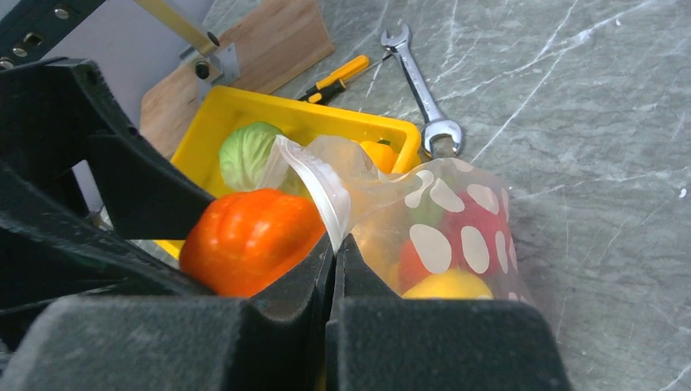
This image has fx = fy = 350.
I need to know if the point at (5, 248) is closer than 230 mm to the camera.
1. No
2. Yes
2
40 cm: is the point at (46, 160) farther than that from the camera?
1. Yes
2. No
2
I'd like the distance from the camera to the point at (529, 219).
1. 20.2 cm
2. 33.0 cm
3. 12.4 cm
2
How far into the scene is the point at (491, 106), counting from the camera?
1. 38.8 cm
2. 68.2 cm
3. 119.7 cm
1
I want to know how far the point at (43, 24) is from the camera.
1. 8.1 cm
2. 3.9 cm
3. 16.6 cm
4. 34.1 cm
4
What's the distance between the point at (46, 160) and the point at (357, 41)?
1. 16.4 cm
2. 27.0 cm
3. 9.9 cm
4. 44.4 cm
4
